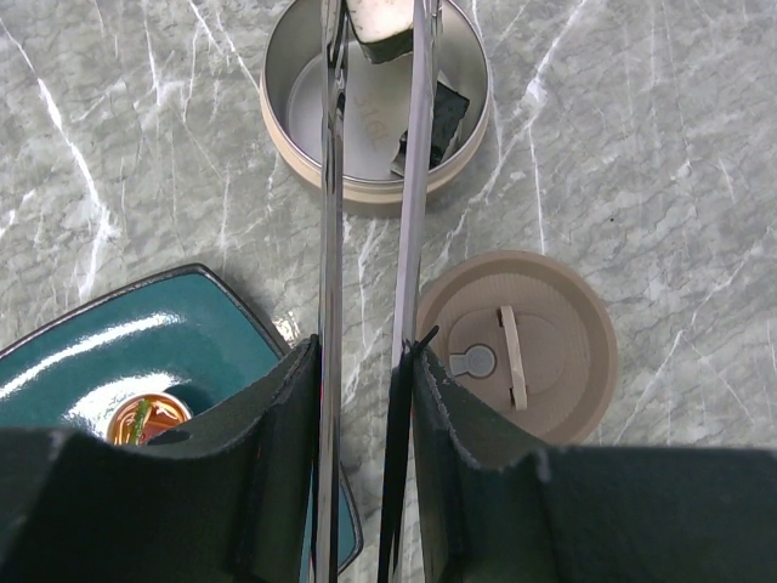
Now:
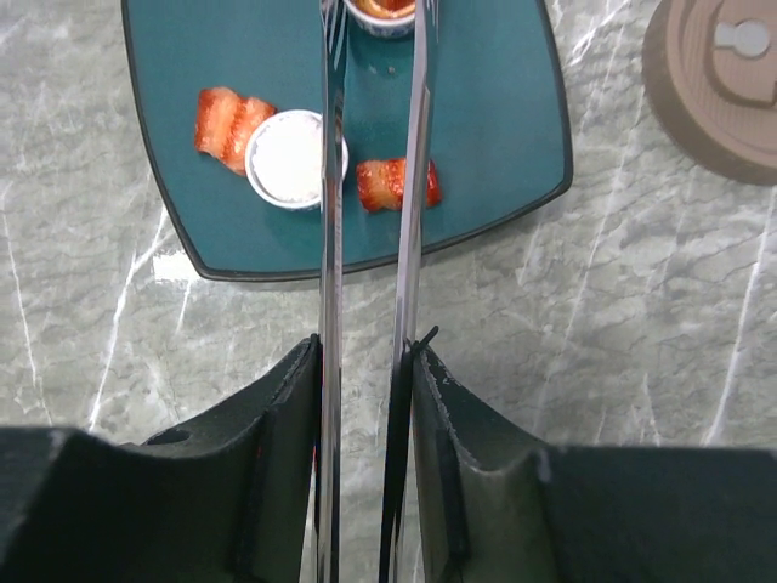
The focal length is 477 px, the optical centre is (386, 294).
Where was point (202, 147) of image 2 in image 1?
out of view
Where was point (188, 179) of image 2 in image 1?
out of view
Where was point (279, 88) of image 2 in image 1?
hidden
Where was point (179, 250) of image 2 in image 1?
out of view
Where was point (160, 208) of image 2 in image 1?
out of view
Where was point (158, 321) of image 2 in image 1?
out of view
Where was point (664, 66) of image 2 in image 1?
hidden
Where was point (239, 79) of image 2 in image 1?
hidden
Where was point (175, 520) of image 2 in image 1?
on the gripper
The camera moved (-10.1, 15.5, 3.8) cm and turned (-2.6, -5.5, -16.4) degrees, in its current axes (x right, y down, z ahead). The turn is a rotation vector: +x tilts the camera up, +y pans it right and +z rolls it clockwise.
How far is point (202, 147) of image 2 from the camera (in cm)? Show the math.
Same point in image 1: out of view, so can't triangulate
Depth ≈ 20.9 cm
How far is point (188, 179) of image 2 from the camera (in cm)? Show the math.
Same point in image 1: out of view, so can't triangulate
Depth ≈ 20.9 cm
